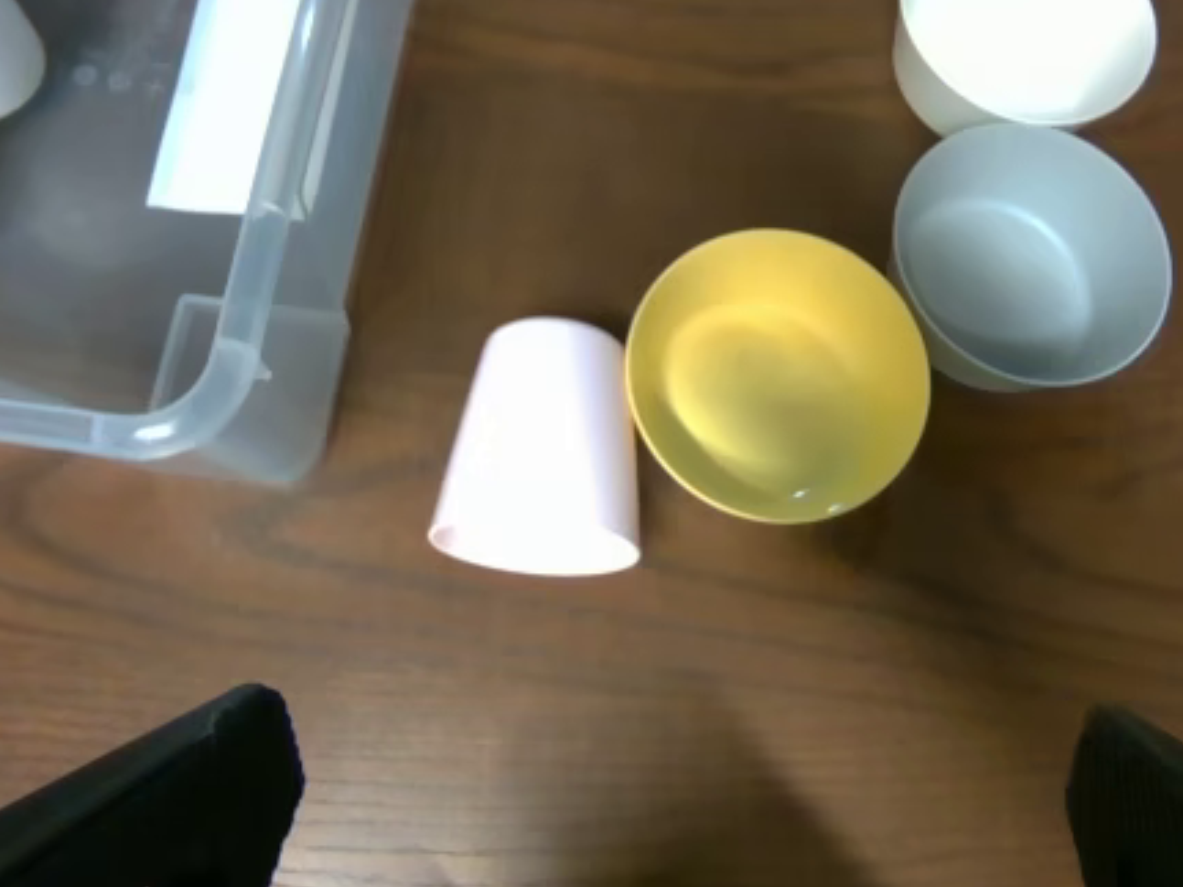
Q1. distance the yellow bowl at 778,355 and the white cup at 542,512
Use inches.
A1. 5.6 inches

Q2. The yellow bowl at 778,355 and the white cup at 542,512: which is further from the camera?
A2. the yellow bowl

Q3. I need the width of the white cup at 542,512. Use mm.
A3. 63 millimeters

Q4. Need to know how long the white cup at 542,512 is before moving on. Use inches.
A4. 3.9 inches

